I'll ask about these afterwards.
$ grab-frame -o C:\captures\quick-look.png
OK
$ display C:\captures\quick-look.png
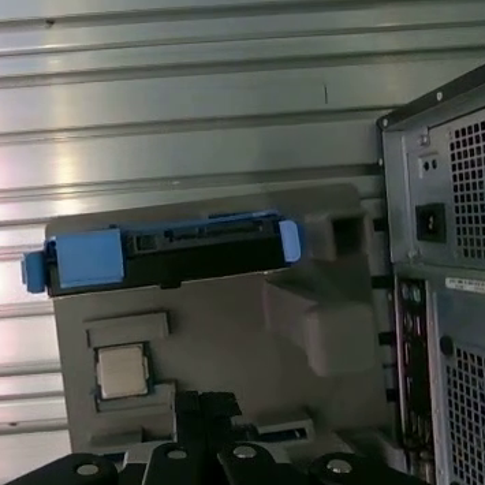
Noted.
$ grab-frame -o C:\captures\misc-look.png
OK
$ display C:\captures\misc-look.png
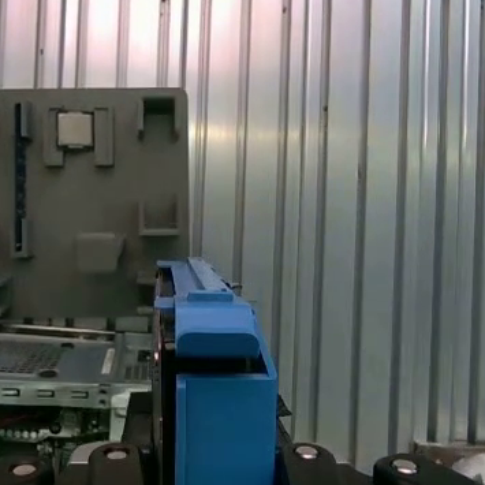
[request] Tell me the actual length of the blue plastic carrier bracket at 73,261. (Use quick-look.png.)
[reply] It's about 109 mm long.
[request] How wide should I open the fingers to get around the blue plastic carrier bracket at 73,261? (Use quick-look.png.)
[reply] I'd estimate 26 mm.
